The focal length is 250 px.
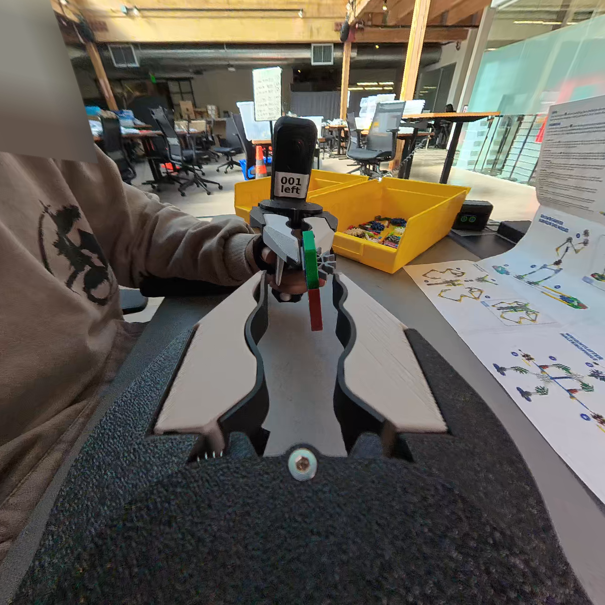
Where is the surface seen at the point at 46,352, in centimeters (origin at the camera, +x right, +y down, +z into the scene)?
(-21.7, 4.2, 21.5)

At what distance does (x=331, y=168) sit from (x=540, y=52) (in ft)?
10.79

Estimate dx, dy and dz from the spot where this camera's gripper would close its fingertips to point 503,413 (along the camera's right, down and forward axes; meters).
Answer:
(0.185, 0.117, 0.082)

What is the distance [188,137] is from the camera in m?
4.20

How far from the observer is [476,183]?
167.82 inches

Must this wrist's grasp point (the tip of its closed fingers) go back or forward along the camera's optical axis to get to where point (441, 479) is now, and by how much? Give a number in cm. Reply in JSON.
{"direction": "back", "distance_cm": 10.0}

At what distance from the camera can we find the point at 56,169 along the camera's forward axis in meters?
0.28

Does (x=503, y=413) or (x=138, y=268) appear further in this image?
(x=138, y=268)

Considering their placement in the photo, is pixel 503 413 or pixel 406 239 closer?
pixel 503 413

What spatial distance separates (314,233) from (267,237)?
0.04 meters

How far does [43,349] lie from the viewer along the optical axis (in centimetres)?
21.3

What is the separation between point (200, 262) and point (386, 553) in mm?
387

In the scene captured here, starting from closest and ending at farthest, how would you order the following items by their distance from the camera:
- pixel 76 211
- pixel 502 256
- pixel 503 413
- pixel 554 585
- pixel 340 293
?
1. pixel 554 585
2. pixel 340 293
3. pixel 503 413
4. pixel 76 211
5. pixel 502 256

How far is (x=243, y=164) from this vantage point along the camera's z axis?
437.8cm

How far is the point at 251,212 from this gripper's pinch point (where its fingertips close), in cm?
14.3

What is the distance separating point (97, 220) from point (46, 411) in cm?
25.3

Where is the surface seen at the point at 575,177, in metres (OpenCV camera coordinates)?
(0.372, -0.170, 0.345)

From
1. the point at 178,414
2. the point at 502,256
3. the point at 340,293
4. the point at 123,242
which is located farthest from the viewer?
the point at 502,256

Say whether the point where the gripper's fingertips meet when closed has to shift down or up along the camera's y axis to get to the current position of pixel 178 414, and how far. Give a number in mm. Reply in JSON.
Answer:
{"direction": "down", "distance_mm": 43}

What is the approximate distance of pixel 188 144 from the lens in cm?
440.5

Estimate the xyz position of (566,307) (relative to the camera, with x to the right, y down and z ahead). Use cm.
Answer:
(36.2, 0.7, 34.8)

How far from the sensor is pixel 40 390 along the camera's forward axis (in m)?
0.21

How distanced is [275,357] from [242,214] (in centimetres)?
46.7

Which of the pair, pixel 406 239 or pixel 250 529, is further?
pixel 406 239

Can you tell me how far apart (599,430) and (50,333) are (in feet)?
1.58

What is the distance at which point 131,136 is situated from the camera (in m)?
3.38

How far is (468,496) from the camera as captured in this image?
5.1cm
